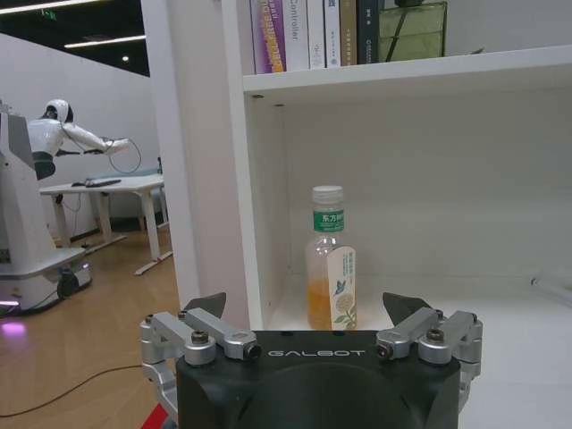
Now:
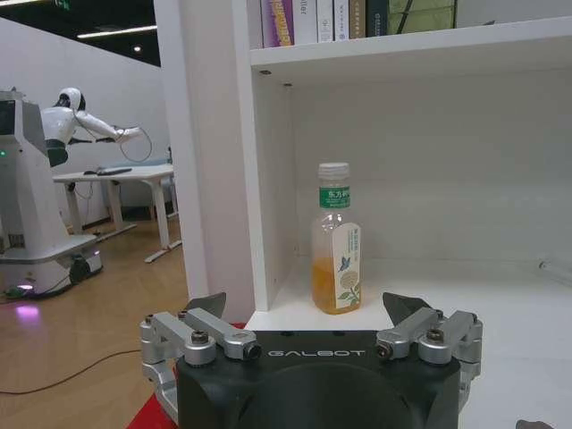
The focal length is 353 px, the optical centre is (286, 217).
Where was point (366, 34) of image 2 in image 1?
[358, 59]
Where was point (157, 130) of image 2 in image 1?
[146, 140]
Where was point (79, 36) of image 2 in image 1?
[66, 46]
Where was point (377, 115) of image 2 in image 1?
[369, 134]
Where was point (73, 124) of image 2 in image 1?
[61, 136]
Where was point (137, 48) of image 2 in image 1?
[125, 58]
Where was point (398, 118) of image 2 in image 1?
[389, 137]
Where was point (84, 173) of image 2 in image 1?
[72, 185]
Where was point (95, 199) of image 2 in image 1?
[83, 211]
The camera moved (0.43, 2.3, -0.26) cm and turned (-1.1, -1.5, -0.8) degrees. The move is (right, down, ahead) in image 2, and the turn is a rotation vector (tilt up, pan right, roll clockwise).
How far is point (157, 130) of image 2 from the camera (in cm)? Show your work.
Same point in image 1: (146, 140)
Lens distortion: small
With the camera's turn undone = (146, 140) rotated by (1.1, 1.5, 0.8) degrees = (157, 132)
Shift in y = 132 - 130 = 2 px, too small to triangulate
Depth ~ 514.1 cm
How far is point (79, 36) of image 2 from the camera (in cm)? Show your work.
Same point in image 1: (66, 46)
Lens distortion: small
With the camera's turn undone = (66, 46) rotated by (1.1, 1.5, 0.8) degrees = (79, 37)
Shift in y = 37 - 36 = 1 px, too small to triangulate
Depth ~ 574.1 cm
